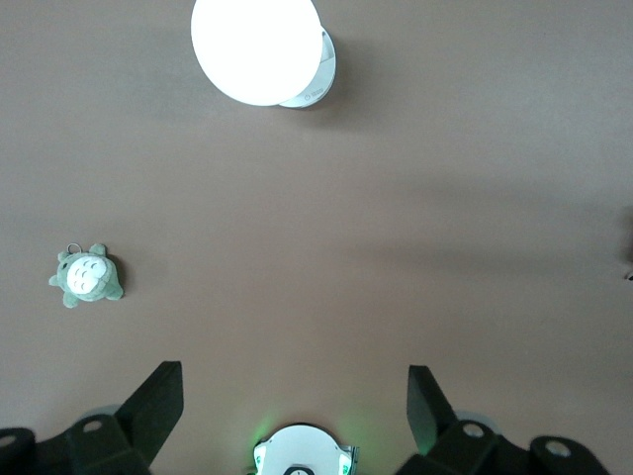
Please report the distance between the lens and the grey-green plush @ (87, 279).
The camera is separated from the grey-green plush @ (87, 279) by 59.3 centimeters.

For this image, determine the depth of the point at (304, 262).
Relative to the camera, the point at (304, 262) sits at a depth of 63.3 centimeters.

Can you tell how far the point at (218, 263) is from the camera?
Along the camera's viewing axis, the point at (218, 263) is 64.1 centimeters out.

Compare the depth of the point at (586, 195) and the point at (508, 448); which is closer to the camera?
From the camera's viewpoint, the closer of the point at (586, 195) and the point at (508, 448) is the point at (508, 448).

